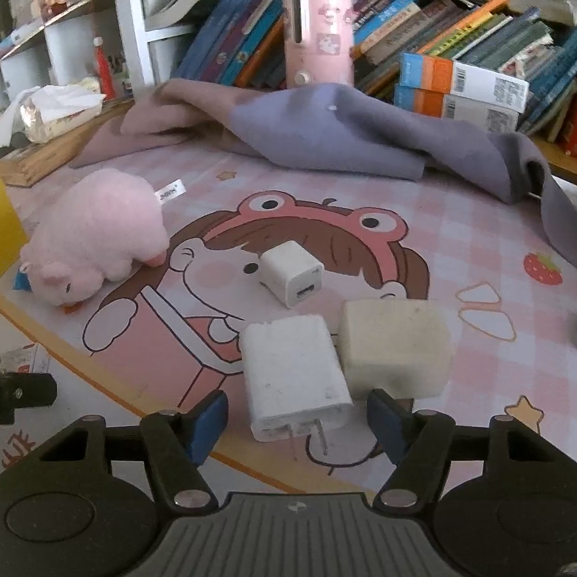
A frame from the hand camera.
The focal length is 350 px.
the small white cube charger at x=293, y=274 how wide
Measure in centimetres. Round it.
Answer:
4 cm or so.
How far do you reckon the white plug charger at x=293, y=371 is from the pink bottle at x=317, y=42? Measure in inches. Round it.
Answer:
Looks like 14 in.
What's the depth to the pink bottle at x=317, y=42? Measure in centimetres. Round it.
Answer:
The camera is 31 cm from the pink bottle at x=317, y=42.
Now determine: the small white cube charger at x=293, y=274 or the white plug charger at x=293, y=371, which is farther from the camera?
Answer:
The small white cube charger is deeper.
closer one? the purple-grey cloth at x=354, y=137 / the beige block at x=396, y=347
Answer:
The beige block sits closer.
